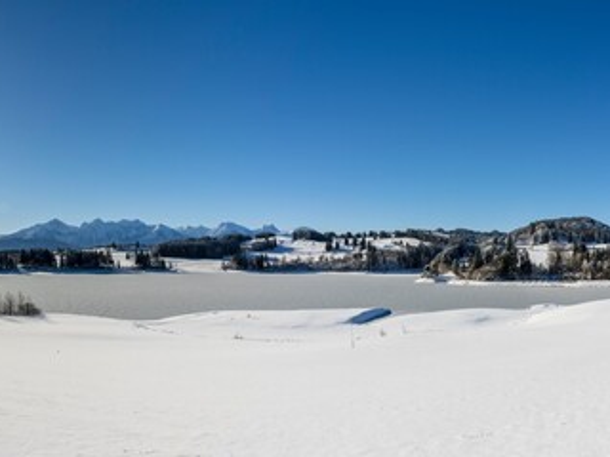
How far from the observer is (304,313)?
184ft

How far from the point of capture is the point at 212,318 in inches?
2122

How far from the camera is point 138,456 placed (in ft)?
39.1

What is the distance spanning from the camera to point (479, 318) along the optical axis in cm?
5216

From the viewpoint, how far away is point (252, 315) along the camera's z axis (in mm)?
56454

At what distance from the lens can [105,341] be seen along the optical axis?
35663mm

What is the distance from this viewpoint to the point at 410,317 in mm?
55160

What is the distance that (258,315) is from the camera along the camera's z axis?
185 ft
